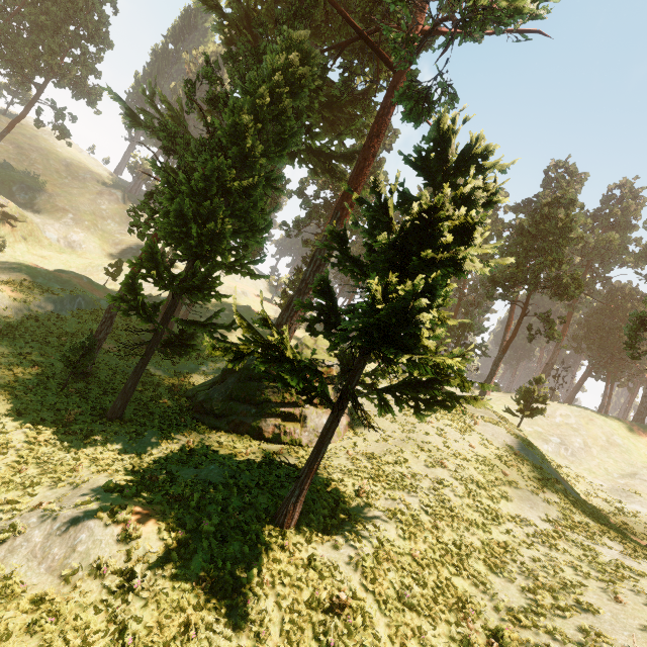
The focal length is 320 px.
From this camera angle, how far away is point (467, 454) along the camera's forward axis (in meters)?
19.7

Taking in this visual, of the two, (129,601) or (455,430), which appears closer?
(129,601)

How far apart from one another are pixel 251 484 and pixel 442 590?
7.96m

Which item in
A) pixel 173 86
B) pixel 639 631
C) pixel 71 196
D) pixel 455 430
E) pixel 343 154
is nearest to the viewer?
pixel 639 631

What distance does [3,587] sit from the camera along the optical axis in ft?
26.1

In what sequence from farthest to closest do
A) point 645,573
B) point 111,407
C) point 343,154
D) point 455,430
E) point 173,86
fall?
point 173,86 > point 343,154 > point 455,430 > point 111,407 > point 645,573

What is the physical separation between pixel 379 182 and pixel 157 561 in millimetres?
13644

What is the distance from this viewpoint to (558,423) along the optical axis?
3581cm

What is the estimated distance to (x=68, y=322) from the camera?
27.8m

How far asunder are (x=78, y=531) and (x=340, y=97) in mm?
34139

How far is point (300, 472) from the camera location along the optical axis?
1195cm

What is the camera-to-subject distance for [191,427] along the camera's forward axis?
19.4 metres

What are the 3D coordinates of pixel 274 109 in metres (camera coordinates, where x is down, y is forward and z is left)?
(-11.82, 17.89, 2.71)

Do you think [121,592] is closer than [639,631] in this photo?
Yes

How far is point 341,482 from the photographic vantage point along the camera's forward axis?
15258 millimetres

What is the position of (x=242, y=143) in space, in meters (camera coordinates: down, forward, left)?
(-9.47, 16.97, 4.27)

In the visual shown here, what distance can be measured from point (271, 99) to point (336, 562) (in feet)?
72.8

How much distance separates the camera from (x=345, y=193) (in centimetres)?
2214

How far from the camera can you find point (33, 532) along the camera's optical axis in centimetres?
931

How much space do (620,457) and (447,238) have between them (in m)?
38.3

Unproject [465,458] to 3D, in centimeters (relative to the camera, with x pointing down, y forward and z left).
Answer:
(795, 1906, -837)

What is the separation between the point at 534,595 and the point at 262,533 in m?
9.83

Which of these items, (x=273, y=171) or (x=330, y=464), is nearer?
(x=330, y=464)
